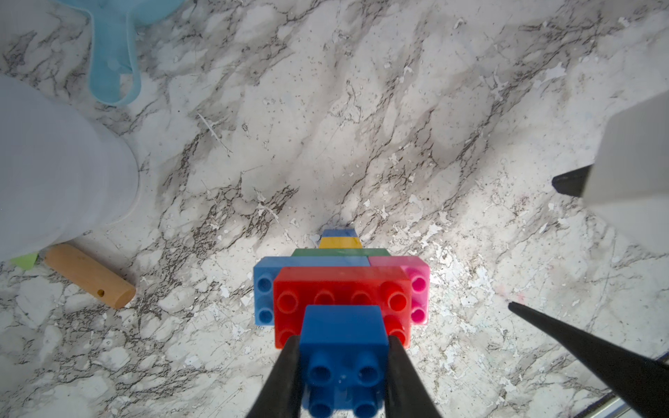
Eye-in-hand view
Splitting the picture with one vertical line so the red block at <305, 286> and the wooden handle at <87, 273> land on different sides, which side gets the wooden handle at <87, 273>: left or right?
left
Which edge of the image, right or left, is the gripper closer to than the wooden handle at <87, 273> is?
right
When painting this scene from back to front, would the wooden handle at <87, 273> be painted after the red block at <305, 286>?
no
